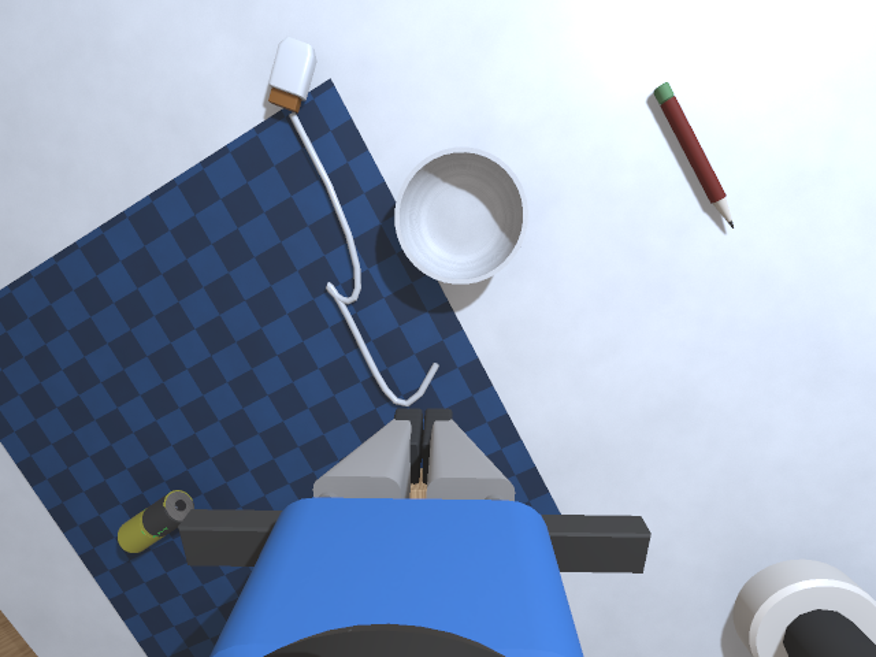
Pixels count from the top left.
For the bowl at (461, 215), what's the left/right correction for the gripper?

right 1.7 centimeters

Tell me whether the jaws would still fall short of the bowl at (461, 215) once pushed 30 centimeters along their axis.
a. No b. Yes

a

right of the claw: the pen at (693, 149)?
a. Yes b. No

a

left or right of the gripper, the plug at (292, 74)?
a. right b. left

b

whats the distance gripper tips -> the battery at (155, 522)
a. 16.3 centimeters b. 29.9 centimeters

b

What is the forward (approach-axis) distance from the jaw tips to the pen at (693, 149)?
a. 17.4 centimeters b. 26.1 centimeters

a

